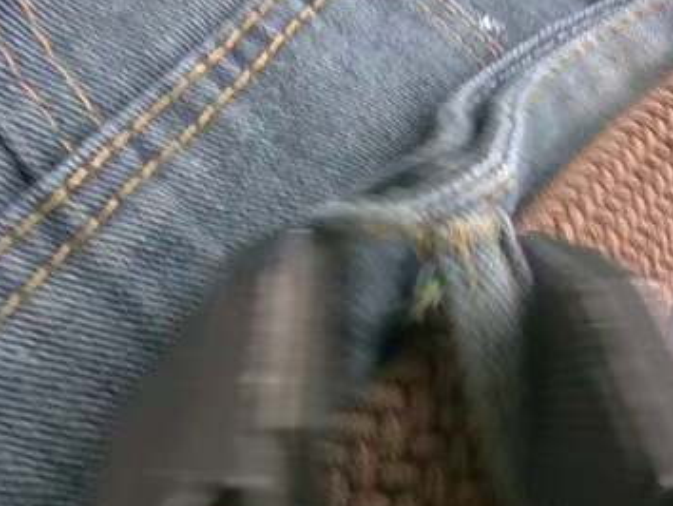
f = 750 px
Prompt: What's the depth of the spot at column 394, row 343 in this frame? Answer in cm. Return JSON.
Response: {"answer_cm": 8.8}

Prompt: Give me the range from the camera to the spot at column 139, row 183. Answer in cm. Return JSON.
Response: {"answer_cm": 9.6}

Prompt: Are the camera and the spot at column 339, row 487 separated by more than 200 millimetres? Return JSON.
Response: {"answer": false}

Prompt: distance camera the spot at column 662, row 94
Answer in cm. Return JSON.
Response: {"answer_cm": 11.7}

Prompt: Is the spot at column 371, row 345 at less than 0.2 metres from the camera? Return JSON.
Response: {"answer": true}

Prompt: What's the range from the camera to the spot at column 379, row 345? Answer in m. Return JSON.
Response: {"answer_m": 0.088}

